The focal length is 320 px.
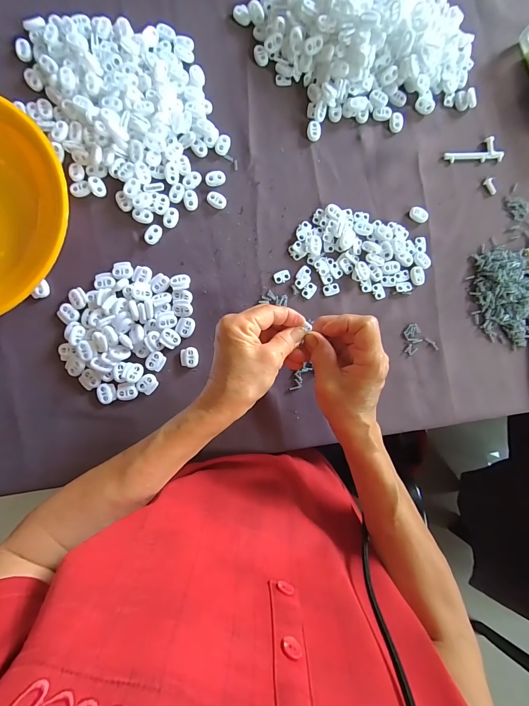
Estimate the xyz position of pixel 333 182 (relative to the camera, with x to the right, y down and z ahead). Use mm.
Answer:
(82, -204, 378)

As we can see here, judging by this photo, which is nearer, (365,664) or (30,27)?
(365,664)

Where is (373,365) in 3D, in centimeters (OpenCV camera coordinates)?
(9.0, 1.0, 26.1)

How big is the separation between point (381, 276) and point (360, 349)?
149mm

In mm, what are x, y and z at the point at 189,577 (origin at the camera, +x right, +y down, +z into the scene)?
(-49, 145, 204)

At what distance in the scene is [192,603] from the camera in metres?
0.188

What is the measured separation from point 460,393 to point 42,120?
57.3cm

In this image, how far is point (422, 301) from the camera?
15.05 inches

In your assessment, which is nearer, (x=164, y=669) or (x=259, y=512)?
(x=164, y=669)

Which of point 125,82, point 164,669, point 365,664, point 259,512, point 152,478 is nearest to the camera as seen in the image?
point 164,669

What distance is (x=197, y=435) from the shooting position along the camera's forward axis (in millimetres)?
258

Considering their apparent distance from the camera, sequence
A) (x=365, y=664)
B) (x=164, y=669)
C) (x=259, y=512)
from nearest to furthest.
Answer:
(x=164, y=669), (x=365, y=664), (x=259, y=512)

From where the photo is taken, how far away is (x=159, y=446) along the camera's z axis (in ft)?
0.842

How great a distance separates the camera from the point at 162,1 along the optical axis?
36.9 centimetres

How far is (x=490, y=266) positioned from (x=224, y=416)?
1.203ft

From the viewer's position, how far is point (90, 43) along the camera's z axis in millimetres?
350

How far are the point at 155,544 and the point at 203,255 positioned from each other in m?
0.283

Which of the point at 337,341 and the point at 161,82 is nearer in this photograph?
the point at 337,341

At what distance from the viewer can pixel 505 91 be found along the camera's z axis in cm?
40.0

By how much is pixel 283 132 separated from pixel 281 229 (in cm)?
11.7

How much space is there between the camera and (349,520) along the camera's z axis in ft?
1.116

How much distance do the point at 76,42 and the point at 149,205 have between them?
0.194 m

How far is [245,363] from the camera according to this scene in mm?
253
